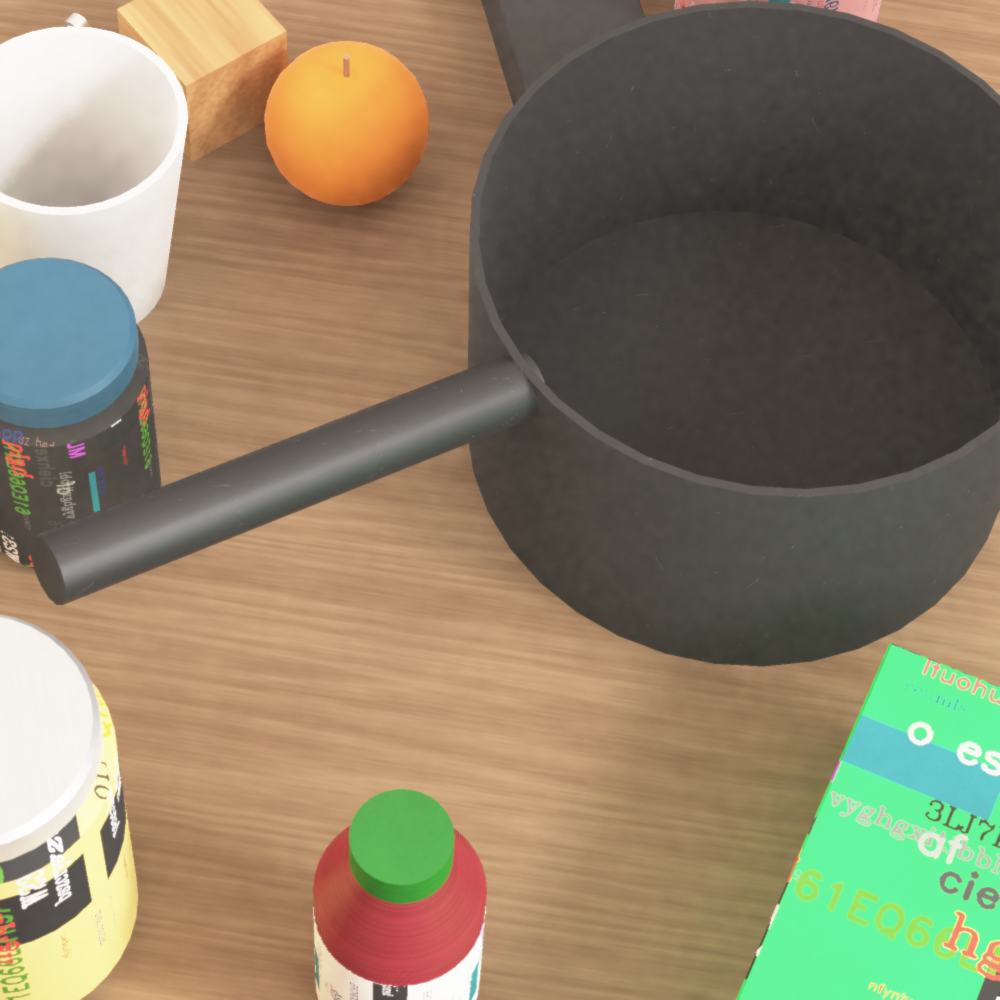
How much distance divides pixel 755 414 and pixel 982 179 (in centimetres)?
11.5

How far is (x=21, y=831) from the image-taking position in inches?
32.98

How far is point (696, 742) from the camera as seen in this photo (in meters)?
1.005

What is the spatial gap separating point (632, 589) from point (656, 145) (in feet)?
0.585

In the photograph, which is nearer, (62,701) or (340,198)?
(62,701)

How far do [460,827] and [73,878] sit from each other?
15.8 cm

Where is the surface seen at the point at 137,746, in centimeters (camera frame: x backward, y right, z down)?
(-99.5, -12.1, 8.2)

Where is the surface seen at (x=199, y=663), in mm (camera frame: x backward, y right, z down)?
(-1012, -102, 55)

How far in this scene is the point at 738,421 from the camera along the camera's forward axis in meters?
1.068

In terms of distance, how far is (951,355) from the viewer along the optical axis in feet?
3.566

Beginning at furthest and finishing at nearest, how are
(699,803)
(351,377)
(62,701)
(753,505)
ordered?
(351,377) > (699,803) > (753,505) > (62,701)

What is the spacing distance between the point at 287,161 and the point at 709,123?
15.3cm

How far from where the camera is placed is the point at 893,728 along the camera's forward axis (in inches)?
36.78

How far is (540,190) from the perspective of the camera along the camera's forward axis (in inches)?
41.43

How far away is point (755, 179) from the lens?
1.101 meters

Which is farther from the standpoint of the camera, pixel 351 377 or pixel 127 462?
pixel 351 377

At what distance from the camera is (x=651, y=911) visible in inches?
38.25

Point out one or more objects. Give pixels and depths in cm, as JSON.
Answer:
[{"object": "jar", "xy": [69, 400], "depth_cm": 94.1}, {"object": "pot", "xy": [703, 329], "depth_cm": 108.8}]
